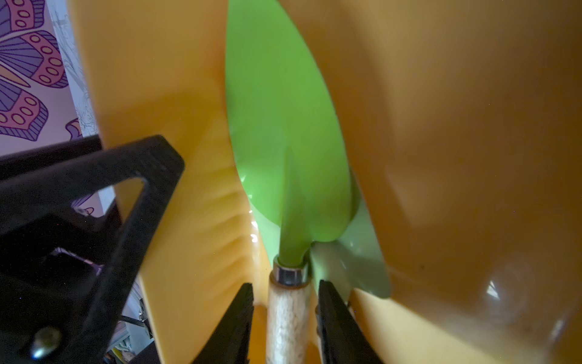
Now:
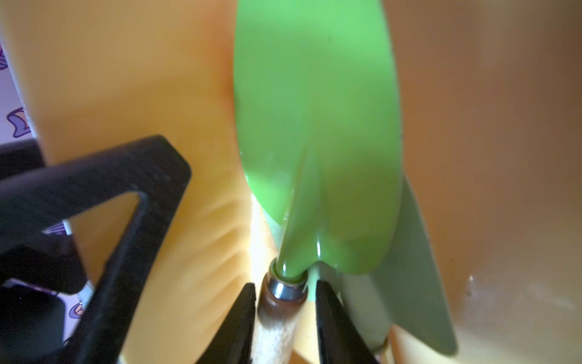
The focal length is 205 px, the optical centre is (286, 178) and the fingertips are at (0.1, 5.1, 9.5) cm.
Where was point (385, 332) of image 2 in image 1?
[348, 293]
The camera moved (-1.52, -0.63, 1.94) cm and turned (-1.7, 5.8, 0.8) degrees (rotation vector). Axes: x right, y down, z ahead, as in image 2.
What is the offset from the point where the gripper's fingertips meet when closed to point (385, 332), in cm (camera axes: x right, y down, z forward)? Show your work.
Match in image 1: (348, 293)
Lens distortion: small
Corrected for the turn = (348, 293) rotated by (1.7, -5.8, -0.8) degrees = (327, 282)
Shift in x = 327 − 385 = -58 px
Pixels from centre = 327 − 286 = 41 px
Depth = (focal length × move right − pixels from centre × move ahead) ÷ shift = (205 × (-1.52) − 41 × 1.94) ÷ (-58) = (-311.6 − 79.54) ÷ (-58) = -391.14 ÷ (-58) = 6.7 cm
Right of the camera ≈ 3.3 cm
Down from the camera ≈ 4.7 cm
Offset = (right, down, depth) − fingertips = (3.3, 4.7, 6.7) − (0.1, 5.1, 9.5) = (3.2, -0.4, -2.8) cm
Between the fingers? maybe
